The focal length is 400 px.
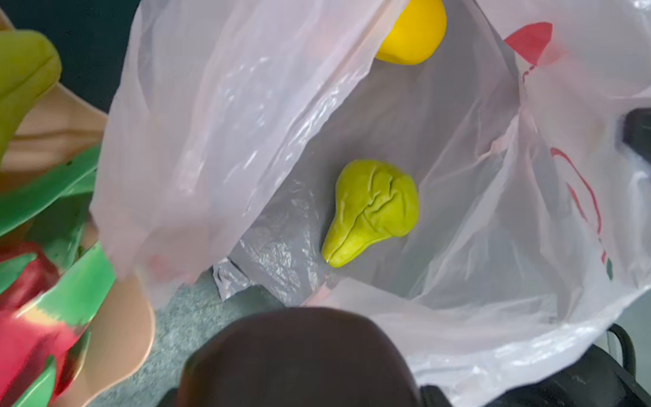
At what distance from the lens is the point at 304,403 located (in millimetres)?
73

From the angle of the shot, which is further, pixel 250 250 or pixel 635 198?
pixel 250 250

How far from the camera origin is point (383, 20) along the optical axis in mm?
125

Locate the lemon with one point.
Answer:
(413, 26)

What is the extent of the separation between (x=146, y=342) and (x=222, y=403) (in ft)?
0.51

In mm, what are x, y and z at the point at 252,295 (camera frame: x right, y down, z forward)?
(-58, 67, 308)

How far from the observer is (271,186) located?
12.9 centimetres

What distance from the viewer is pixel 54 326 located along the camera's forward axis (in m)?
0.16

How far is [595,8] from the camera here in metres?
0.17

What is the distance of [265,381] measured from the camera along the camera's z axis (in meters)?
0.07

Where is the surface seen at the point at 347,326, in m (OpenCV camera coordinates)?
(0.004, 0.024, 0.084)

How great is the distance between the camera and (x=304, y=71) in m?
0.12

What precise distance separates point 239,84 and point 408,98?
0.28 m

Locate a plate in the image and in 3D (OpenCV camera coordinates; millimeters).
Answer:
[64, 127], at (-135, -37, 195)

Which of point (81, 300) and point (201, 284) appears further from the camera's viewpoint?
point (201, 284)

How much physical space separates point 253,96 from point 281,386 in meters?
0.08

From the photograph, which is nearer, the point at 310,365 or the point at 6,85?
the point at 310,365

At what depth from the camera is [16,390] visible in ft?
0.50

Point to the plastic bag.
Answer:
(288, 32)

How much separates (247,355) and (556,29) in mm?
198
